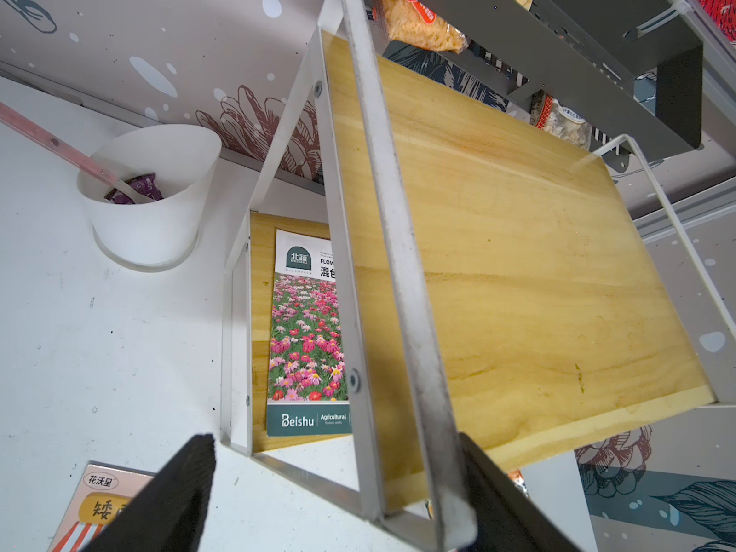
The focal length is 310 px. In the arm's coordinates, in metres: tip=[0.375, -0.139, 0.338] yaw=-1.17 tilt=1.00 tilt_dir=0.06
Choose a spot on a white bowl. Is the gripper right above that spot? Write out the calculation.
White bowl: at (146, 236)
Spot straight below the gripper: (202, 433)
Offset right in the image ≈ -0.092 m
Offset up in the image ≈ 0.169 m
Image right, in the arm's axes = (cos(yaw), sin(yaw)) = (cos(-1.17), sin(-1.17)) = (0.390, -0.921)
Image up, in the arm's axes = (-sin(yaw), cos(yaw)) = (0.921, 0.390)
Move = offset right × image right + offset up × image up = -0.092 × (0.390, -0.921) + 0.169 × (0.921, 0.390) = (0.120, 0.151) m
Target = tip + move = (0.375, -0.139) + (0.120, 0.151) = (0.495, 0.012) m
Length of the move = √(0.120² + 0.151²) = 0.193 m
Lined up (within 0.02 m)? 0.193 ≥ 0.02, so no
